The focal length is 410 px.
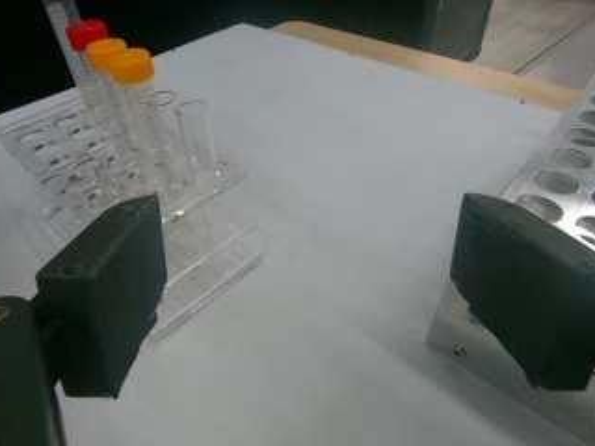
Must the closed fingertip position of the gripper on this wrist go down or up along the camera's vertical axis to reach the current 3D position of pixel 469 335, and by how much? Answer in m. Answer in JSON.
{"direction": "down", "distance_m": 0.045}

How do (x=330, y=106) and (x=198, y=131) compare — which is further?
(x=330, y=106)

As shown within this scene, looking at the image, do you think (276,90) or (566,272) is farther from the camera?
(276,90)

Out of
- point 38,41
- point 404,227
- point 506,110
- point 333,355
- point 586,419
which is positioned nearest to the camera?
point 586,419

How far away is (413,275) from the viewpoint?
0.24 m

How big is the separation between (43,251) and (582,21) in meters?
3.13

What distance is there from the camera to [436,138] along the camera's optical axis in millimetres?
350

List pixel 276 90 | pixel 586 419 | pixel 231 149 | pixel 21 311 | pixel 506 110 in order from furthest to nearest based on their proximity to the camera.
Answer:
pixel 276 90
pixel 506 110
pixel 231 149
pixel 586 419
pixel 21 311

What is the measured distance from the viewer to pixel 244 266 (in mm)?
249

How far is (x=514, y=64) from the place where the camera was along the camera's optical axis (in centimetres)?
206.9

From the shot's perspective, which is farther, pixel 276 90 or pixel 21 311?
pixel 276 90

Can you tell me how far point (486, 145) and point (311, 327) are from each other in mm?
225

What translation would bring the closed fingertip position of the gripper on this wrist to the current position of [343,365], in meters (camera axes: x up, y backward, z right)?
(-0.065, -0.093, 0.019)

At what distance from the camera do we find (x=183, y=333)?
0.724 feet

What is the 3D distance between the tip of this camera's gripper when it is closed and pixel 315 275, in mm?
138

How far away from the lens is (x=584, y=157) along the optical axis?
0.660 ft

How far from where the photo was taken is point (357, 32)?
1.39 m

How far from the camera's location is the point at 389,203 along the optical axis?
11.53 inches

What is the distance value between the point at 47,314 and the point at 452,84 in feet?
1.44

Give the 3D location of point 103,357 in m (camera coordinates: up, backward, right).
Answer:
(-0.023, -0.068, -0.034)

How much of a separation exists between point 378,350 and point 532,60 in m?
2.39

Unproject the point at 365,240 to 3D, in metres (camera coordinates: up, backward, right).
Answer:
(-0.012, -0.268, 0.044)

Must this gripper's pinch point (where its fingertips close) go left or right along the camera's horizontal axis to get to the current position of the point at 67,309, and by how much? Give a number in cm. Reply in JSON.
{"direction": "left", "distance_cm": 4.2}

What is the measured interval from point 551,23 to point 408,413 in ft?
9.84

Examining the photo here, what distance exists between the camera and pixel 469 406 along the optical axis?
189 millimetres

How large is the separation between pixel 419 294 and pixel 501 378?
61 mm

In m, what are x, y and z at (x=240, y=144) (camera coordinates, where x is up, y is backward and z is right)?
(0.070, -0.356, -0.050)
